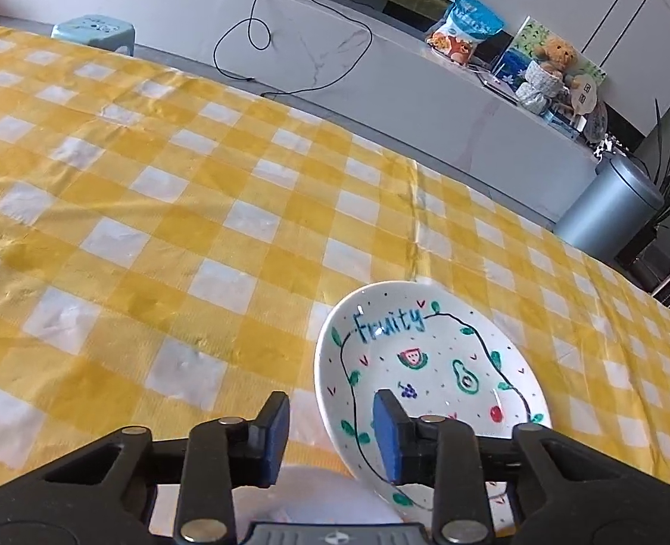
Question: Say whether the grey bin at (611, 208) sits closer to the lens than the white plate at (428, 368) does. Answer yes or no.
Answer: No.

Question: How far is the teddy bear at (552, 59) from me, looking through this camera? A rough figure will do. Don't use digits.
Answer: Four feet.

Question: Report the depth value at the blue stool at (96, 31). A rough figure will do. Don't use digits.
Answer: Three feet.

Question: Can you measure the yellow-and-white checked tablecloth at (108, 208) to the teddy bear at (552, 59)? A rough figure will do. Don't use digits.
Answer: Five feet.

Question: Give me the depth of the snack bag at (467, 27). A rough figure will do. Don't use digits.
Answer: Four feet.

